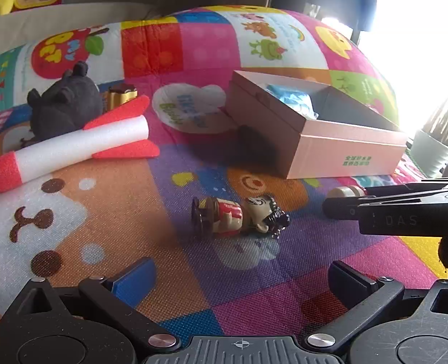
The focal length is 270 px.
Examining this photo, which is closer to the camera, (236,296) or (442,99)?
(236,296)

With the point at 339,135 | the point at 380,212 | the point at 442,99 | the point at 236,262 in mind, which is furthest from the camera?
the point at 442,99

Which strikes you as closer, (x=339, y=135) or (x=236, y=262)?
(x=236, y=262)

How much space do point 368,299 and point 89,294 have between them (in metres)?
0.098

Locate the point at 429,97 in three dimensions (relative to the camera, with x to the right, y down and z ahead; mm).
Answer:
(1724, -752, 1712)

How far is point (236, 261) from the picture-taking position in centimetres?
17.4

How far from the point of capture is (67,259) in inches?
5.83

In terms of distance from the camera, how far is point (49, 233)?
0.526 ft

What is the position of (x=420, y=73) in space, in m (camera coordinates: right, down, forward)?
(1.685, -0.987, 1.757)

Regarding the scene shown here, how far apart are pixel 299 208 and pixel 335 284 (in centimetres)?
12.2

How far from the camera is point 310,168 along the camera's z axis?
279mm

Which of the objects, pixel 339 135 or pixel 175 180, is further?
pixel 339 135

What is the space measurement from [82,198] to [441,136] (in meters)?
1.973

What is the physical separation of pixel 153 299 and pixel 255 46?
1.501ft

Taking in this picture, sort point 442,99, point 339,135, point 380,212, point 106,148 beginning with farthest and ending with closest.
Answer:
point 442,99 > point 339,135 > point 106,148 > point 380,212

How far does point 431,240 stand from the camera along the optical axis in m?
0.229

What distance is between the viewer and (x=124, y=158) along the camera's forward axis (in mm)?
258

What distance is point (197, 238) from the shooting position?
7.34 inches

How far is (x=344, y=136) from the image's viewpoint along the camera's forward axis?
0.269 m

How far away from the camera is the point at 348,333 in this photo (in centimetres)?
6.0

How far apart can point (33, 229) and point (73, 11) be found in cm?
100.3

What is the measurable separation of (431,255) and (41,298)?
31.0cm

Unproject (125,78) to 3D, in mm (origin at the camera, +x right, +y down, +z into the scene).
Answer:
(-162, -170, 395)
